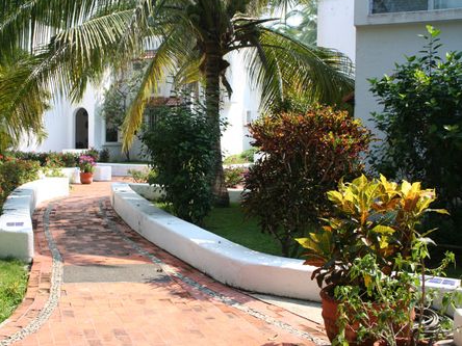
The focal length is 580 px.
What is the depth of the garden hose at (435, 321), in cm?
476.4
